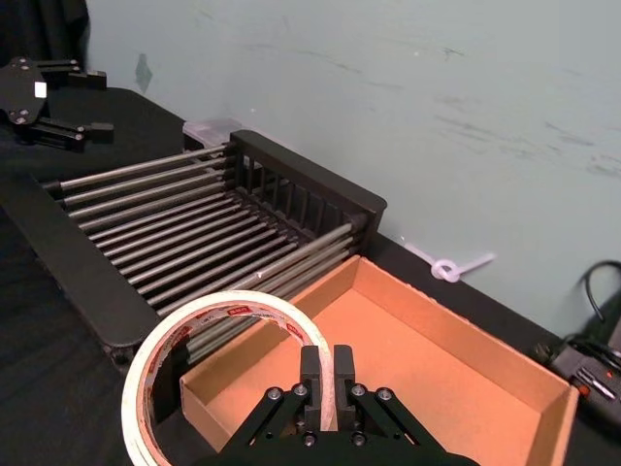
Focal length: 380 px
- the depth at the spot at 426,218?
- 0.434 metres
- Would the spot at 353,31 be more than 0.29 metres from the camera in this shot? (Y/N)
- Y
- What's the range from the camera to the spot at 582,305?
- 0.349 metres
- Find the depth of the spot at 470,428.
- 0.280 metres
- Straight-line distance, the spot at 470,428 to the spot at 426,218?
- 0.225 metres
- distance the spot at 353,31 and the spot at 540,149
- 0.230 metres
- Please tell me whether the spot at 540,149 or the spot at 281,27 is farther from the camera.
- the spot at 281,27
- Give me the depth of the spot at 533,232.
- 0.357 metres
